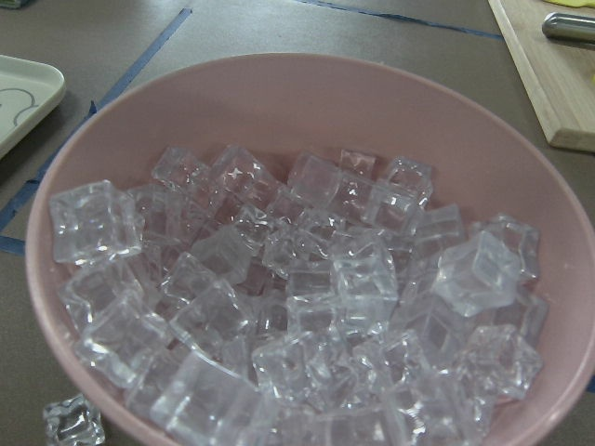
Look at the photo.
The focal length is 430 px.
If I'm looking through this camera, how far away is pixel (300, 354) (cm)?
In this image, the depth of pixel (300, 354) is roughly 15.0 centimetres.
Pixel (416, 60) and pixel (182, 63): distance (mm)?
A string stretched from pixel (416, 60) to pixel (182, 63) would measure 223 millimetres.
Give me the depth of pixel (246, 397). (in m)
Relative to the camera, pixel (246, 397) sits at a depth of 0.126 metres.
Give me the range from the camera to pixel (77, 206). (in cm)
Pixel (77, 206) has a depth from the camera of 15.4 centimetres.
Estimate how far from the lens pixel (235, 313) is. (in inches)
Seen from the camera, pixel (235, 313) lies at a depth of 6.7 inches.
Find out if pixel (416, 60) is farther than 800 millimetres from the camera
No
